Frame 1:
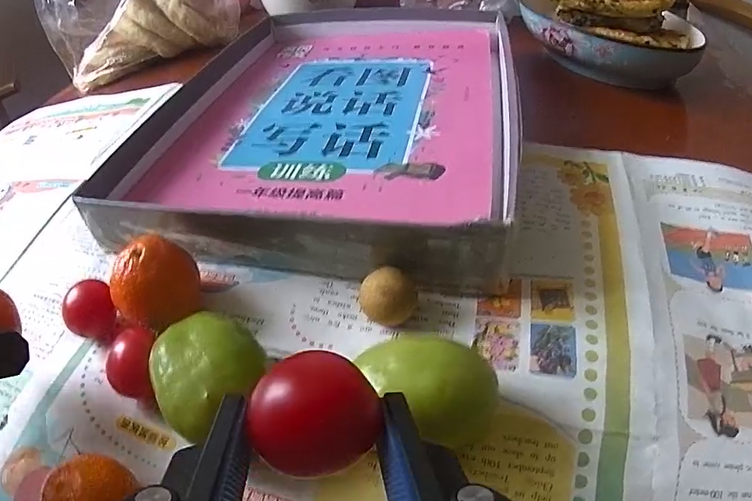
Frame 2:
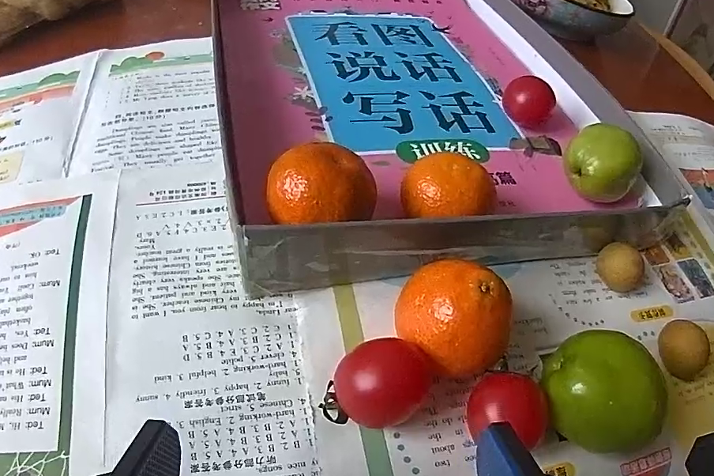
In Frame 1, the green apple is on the left.
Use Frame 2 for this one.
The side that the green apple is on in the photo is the right.
